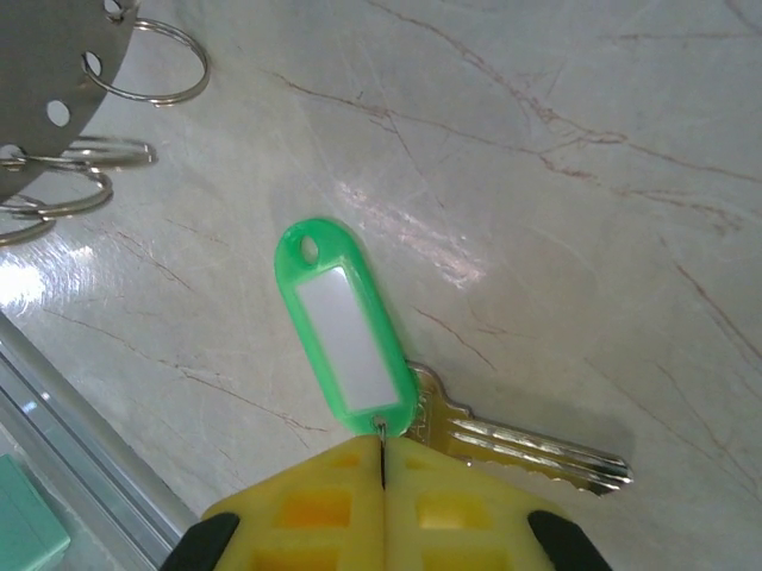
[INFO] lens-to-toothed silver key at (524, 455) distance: 0.09 m
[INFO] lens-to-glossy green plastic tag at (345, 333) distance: 0.10 m
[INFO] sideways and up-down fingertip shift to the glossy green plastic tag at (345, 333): Left: 0.01 m; up: 0.02 m
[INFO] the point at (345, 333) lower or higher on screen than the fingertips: Higher
